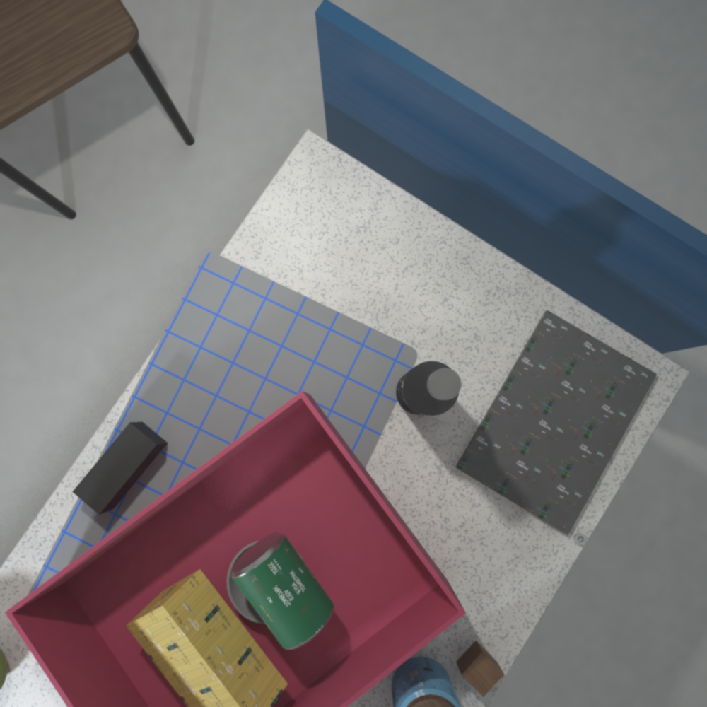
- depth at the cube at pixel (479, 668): 28 inches
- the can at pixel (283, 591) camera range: 25 inches
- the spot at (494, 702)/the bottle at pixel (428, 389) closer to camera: the bottle at pixel (428, 389)
